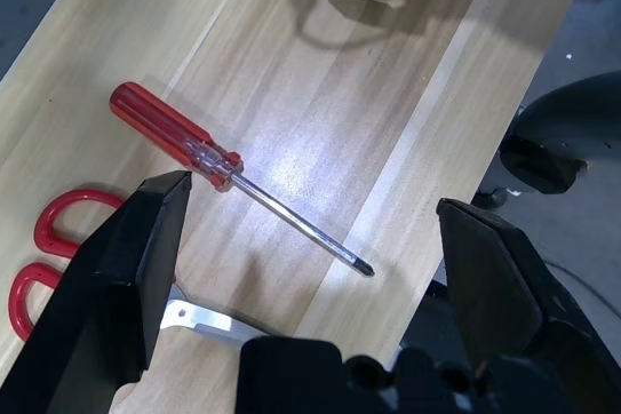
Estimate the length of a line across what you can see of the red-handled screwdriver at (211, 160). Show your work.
Real size ≈ 18.7 cm
Edges: (113, 90), (372, 276)
Size in pixels = sqrt((372 - 113)^2 + (276 - 90)^2) = 319 px
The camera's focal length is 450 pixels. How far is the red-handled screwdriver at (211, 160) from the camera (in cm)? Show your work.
Depth = focal length * real size / size in pixels = 450 * 18.7 / 319 = 26.4 cm
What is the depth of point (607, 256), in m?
0.77
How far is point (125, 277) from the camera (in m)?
0.08
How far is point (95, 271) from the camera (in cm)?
8.2
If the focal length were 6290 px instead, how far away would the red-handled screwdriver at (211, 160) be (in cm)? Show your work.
Depth = focal length * real size / size in pixels = 6290 * 18.7 / 319 = 368.7 cm
